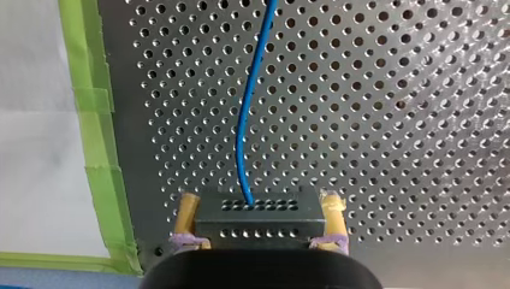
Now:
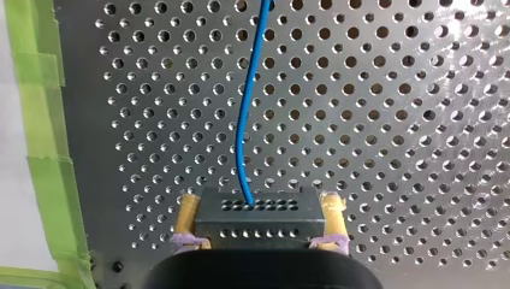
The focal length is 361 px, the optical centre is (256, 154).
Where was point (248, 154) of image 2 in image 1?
[257, 158]
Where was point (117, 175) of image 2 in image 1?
[156, 179]
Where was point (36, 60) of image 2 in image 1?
[92, 94]
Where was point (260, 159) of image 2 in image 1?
[268, 162]
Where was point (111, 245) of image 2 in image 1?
[152, 234]
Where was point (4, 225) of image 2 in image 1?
[67, 222]
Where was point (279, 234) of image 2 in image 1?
moved
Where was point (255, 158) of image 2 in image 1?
[264, 161]
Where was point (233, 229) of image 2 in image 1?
moved
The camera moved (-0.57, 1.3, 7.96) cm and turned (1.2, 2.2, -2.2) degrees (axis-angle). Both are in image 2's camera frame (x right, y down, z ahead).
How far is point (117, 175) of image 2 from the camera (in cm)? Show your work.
In image 1: (156, 179)
Lens distortion: small
Corrected for the turn = (156, 179) rotated by (-1.2, -2.2, 2.2) degrees = (140, 183)
Disparity in x = 140 − 117 = 23 px
Pixels from centre = 140 − 256 = -116 px
Depth = (focal length × move right − pixels from centre × move ahead) ÷ disparity = (361 × (-0.57) − (-116) × 7.96) ÷ 23 = (-205.77 − (-923.36)) ÷ 23 = 717.59 ÷ 23 = 31.2 cm
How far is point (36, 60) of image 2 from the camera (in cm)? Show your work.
In image 1: (92, 94)
Lens distortion: small
Corrected for the turn = (92, 94) rotated by (-1.2, -2.2, 2.2) degrees = (78, 94)
Disparity in x = 78 − 36 = 42 px
Pixels from centre = 78 − 256 = -178 px
Depth = (focal length × move right − pixels from centre × move ahead) ÷ disparity = (361 × (-0.57) − (-178) × 7.96) ÷ 42 = (-205.77 − (-1416.88)) ÷ 42 = 1211.11 ÷ 42 = 28.8 cm
